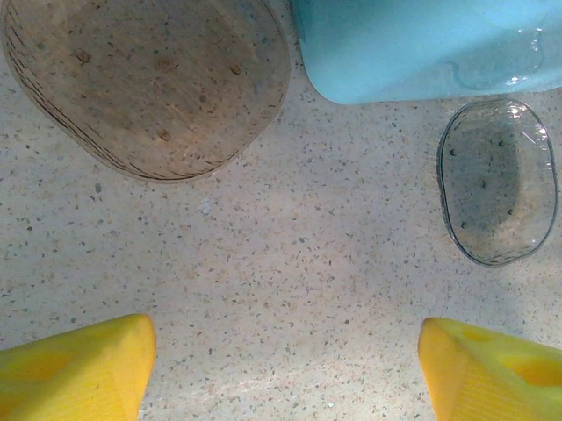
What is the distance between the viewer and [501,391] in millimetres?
59

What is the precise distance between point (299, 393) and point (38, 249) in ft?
0.638

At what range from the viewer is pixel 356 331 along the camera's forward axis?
0.866ft

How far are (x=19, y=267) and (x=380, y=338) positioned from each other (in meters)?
0.250

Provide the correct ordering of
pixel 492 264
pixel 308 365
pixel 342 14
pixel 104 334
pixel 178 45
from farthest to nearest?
pixel 492 264 → pixel 308 365 → pixel 178 45 → pixel 342 14 → pixel 104 334

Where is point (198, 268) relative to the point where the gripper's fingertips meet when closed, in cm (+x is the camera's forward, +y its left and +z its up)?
(12.8, 5.5, -0.4)

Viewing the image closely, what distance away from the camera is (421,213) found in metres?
0.287

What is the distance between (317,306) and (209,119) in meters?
0.152

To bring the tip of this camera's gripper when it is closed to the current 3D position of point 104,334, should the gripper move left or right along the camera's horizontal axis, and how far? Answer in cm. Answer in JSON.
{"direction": "left", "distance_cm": 4.2}

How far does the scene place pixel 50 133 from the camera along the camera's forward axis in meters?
0.192

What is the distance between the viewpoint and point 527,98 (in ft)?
1.111

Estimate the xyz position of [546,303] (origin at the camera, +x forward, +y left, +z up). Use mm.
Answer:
(346, -272, -95)

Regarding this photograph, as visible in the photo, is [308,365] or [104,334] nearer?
[104,334]

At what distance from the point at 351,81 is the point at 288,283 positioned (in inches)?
5.61

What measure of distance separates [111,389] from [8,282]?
15.8 cm

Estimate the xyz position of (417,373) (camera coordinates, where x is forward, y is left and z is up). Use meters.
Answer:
(0.285, -0.115, -0.137)

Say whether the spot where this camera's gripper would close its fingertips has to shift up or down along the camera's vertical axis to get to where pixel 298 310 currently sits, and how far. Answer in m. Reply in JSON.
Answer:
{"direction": "down", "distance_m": 0.038}

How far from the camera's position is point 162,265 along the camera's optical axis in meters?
0.213

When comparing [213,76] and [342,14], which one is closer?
[342,14]

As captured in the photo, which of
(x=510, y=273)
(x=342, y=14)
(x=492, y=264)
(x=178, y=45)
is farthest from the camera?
(x=510, y=273)

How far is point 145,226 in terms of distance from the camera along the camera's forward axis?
210 millimetres

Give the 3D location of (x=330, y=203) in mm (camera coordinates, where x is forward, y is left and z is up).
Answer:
(256, -37, 5)

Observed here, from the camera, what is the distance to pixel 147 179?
19.1 cm

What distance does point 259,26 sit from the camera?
23.1 centimetres

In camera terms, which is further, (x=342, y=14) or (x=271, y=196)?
(x=271, y=196)

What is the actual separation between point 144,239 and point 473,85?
0.249 m

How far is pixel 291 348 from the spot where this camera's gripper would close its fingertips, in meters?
0.165
